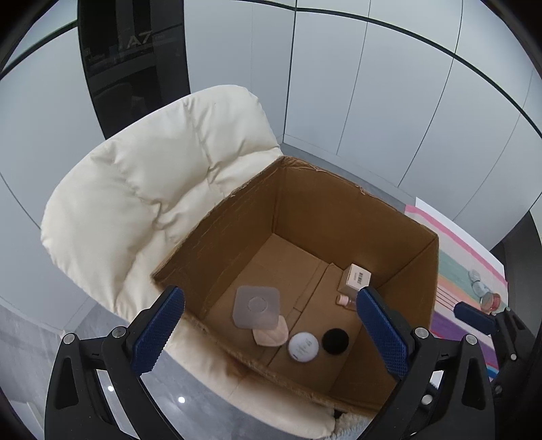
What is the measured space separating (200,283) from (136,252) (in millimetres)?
114

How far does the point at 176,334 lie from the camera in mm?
256

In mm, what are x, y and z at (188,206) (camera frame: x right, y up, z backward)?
(-155, 43, -376)

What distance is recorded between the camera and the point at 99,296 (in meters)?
0.206

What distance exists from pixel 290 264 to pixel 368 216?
20.3cm

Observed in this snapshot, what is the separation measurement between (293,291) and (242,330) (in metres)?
0.129

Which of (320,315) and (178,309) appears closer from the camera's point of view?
(178,309)

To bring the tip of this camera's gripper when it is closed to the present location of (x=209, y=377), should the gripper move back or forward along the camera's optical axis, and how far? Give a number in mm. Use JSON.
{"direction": "forward", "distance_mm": 86}

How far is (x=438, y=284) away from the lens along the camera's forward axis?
38.0cm

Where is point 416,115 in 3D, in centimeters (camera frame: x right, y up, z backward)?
(78.1, 60.6, -77.8)

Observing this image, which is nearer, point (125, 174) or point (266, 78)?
point (125, 174)

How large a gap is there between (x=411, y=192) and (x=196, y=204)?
1.284m

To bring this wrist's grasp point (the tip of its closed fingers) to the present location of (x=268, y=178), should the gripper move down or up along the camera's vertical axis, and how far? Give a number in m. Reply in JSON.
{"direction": "up", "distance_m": 0.116}

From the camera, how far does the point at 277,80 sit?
1.016 meters

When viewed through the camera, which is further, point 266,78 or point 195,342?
point 266,78

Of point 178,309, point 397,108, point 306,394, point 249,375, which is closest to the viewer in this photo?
point 178,309

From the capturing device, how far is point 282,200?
40.2 cm

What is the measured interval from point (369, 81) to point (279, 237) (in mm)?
1025

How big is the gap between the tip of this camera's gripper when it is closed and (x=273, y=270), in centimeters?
31.1

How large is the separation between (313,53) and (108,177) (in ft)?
4.081

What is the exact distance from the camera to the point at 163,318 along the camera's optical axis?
0.080 metres

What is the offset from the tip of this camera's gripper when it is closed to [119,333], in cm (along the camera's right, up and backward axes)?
(-5.9, -0.7, 7.2)

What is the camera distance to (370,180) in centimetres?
125.5

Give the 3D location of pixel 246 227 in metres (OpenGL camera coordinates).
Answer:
(-0.040, 0.002, -0.359)

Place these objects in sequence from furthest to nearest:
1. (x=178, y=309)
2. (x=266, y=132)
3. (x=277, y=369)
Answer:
(x=266, y=132), (x=277, y=369), (x=178, y=309)

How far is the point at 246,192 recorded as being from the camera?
0.296 m

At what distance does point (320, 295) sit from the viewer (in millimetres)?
404
